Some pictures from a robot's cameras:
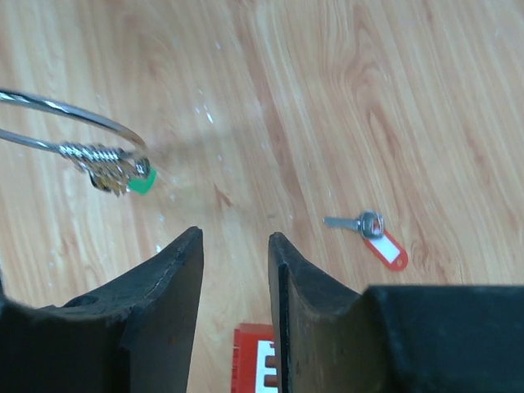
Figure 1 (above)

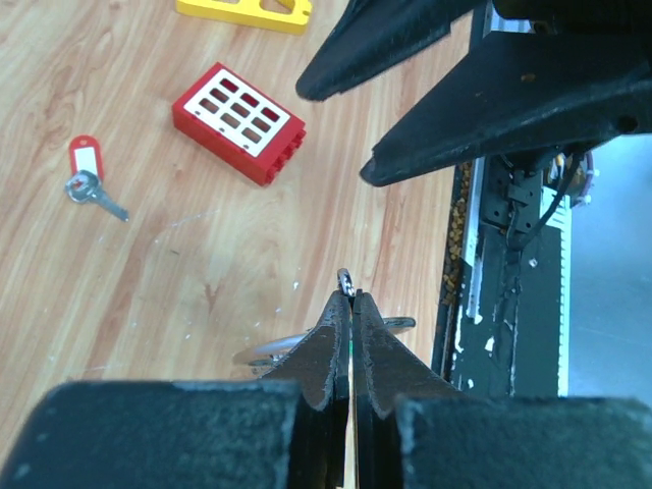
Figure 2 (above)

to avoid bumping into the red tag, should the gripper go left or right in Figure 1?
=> left
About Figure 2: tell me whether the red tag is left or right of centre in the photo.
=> left
